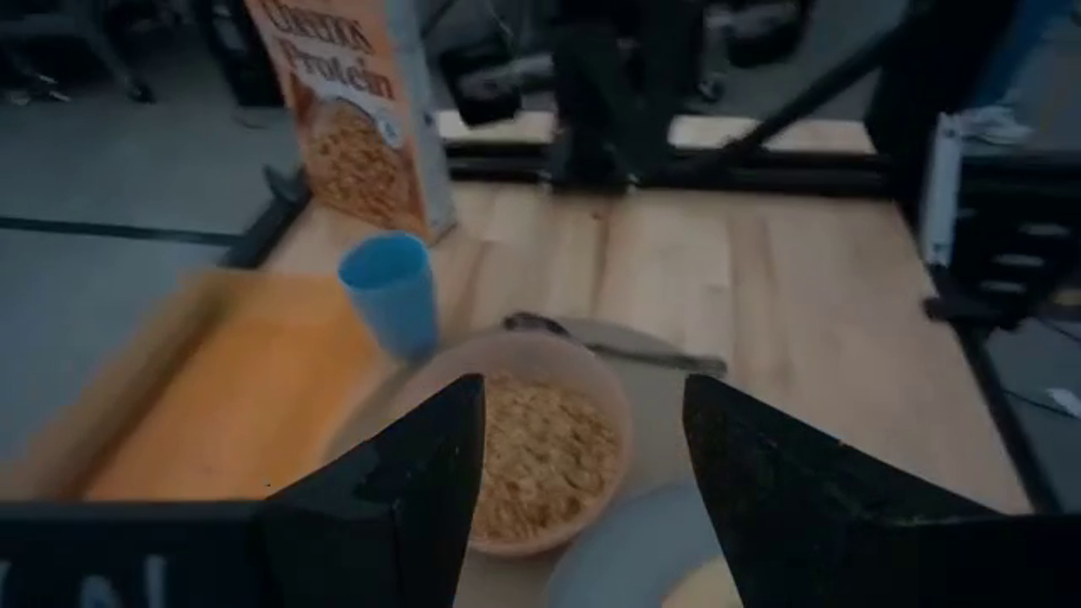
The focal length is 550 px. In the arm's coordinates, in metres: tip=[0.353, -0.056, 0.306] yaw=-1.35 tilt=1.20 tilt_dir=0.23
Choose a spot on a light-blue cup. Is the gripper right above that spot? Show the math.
Light-blue cup: pixel (384, 271)
Where the gripper would land: below the picture
Gap right in the picture ~ -0.165 m
Gap up in the picture ~ 0.331 m
Picture right, in the arm's axes = (cos(yaw), sin(yaw)) = (cos(-1.35), sin(-1.35)) = (0.219, -0.976)
Picture up, in the arm's axes = (-sin(yaw), cos(yaw)) = (0.976, 0.219)
Move = gap right * picture right + gap up * picture up = -0.165 * (0.219, -0.976) + 0.331 * (0.976, 0.219) = (0.287, 0.234) m
Target = tip + move = (0.353, -0.056) + (0.287, 0.234) = (0.640, 0.178) m
Distance to move = sqrt(0.287**2 + 0.234**2) = 0.370 m
Lined up (within 0.02 m)? 0.370 >= 0.02, so no
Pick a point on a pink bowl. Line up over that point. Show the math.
Pink bowl: pixel (524, 353)
Where the gripper would land: below the picture
Gap right in the picture ~ -0.036 m
Gap up in the picture ~ 0.246 m
Picture right, in the arm's axes = (cos(yaw), sin(yaw)) = (cos(-1.35), sin(-1.35)) = (0.219, -0.976)
Picture up, in the arm's axes = (-sin(yaw), cos(yaw)) = (0.976, 0.219)
Move = gap right * picture right + gap up * picture up = -0.036 * (0.219, -0.976) + 0.246 * (0.976, 0.219) = (0.232, 0.089) m
Target = tip + move = (0.353, -0.056) + (0.232, 0.089) = (0.585, 0.033) m
Distance to move = sqrt(0.232**2 + 0.089**2) = 0.248 m
Lined up to begin with (within 0.02 m)? 0.248 >= 0.02, so no
